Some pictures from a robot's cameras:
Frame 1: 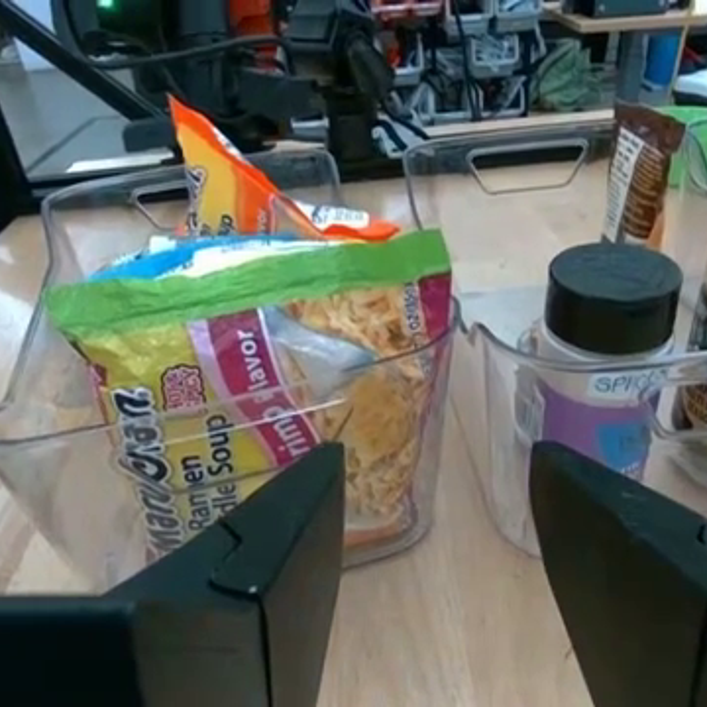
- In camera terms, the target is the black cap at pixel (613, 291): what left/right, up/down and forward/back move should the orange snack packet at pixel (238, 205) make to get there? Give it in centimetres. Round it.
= 14 right / 5 down / 9 back
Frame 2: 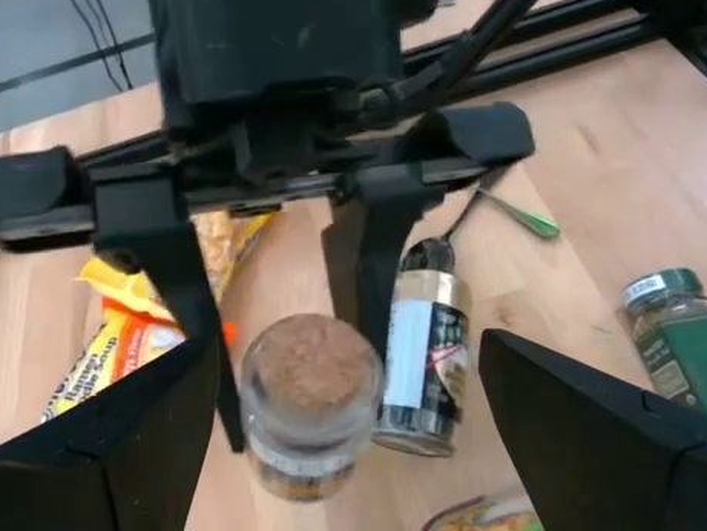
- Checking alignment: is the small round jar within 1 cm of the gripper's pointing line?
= no
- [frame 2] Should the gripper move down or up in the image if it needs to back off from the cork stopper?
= up
